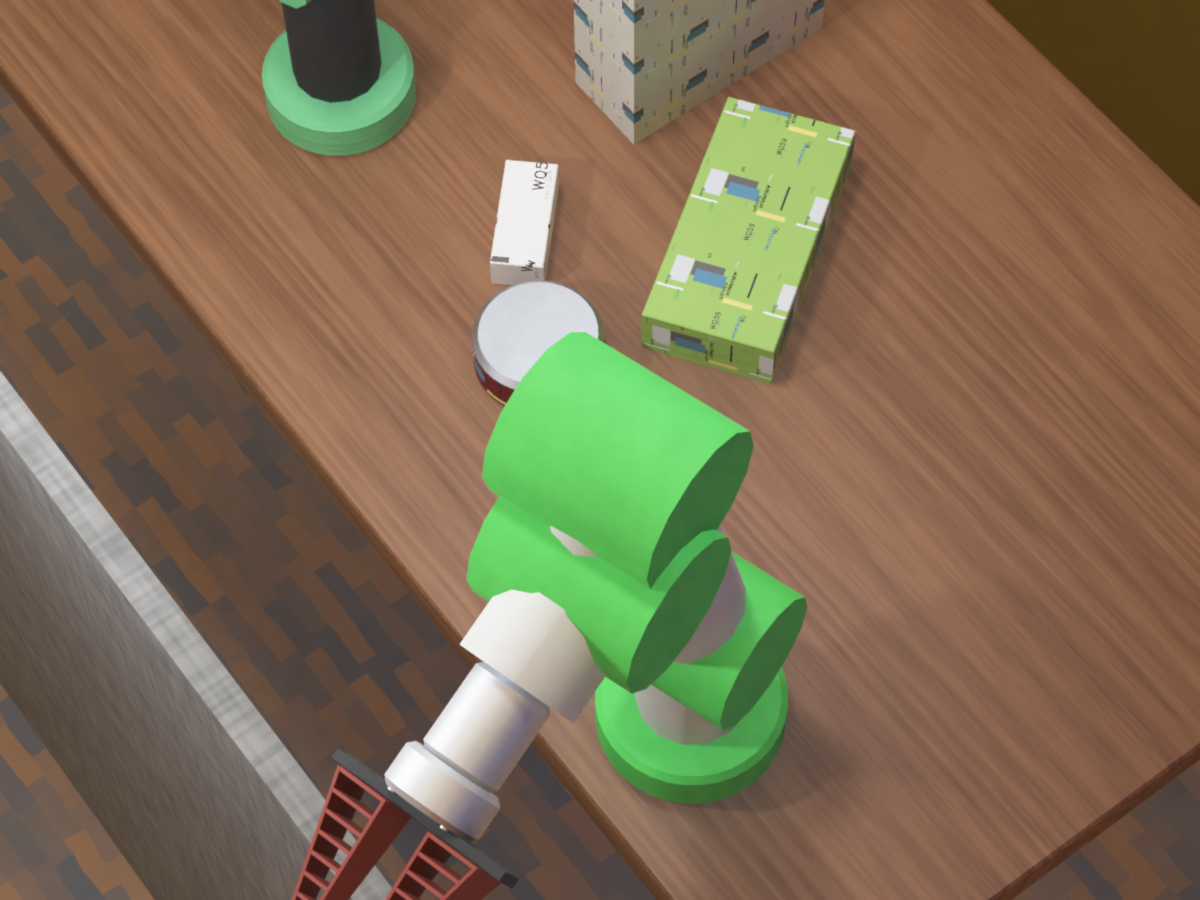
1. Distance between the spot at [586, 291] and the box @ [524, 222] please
Roughly 6 cm.
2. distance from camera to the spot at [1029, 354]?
Roughly 190 cm.
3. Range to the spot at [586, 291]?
Roughly 193 cm.
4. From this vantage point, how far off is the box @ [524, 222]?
Roughly 193 cm.
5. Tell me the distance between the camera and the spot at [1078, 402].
Roughly 188 cm.
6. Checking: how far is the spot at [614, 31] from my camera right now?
Roughly 191 cm.
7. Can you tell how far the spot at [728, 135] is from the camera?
Roughly 194 cm.
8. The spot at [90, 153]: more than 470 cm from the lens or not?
No.
